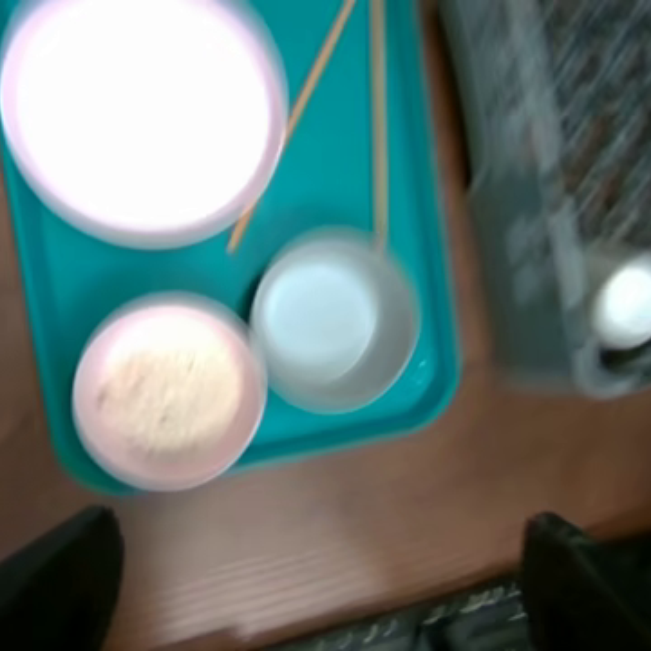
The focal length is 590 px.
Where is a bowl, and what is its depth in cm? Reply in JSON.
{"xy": [174, 331], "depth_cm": 40.4}
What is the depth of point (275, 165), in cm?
43.1
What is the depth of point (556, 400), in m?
0.518
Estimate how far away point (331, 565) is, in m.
0.463
